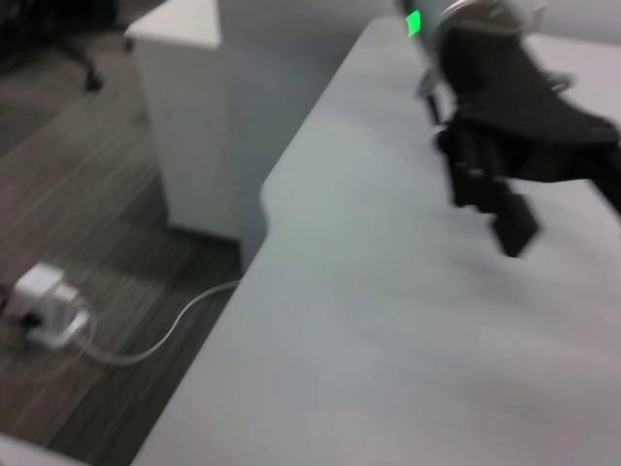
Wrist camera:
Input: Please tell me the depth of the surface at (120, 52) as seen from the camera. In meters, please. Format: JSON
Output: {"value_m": 2.42}
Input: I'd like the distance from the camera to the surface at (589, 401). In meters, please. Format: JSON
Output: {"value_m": 0.30}
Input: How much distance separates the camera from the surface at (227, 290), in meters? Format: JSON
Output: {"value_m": 1.39}
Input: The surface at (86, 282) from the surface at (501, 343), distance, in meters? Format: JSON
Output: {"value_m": 1.25}
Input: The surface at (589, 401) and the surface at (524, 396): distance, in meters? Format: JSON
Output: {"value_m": 0.03}
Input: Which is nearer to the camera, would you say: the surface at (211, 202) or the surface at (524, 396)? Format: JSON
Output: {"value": "surface at (524, 396)"}
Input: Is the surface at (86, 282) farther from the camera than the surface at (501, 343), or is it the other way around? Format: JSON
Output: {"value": "surface at (86, 282)"}
